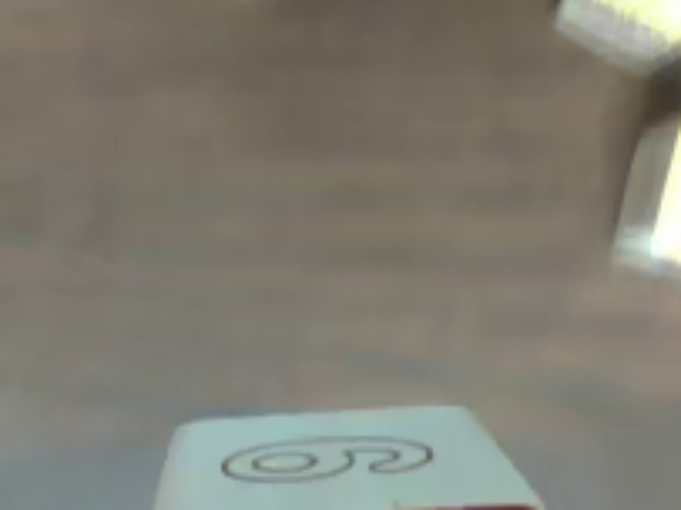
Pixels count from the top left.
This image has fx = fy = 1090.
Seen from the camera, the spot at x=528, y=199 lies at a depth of 11 inches.
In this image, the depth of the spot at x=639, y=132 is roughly 11 inches.
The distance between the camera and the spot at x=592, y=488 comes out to 11 inches.
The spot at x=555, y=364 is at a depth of 11 inches.
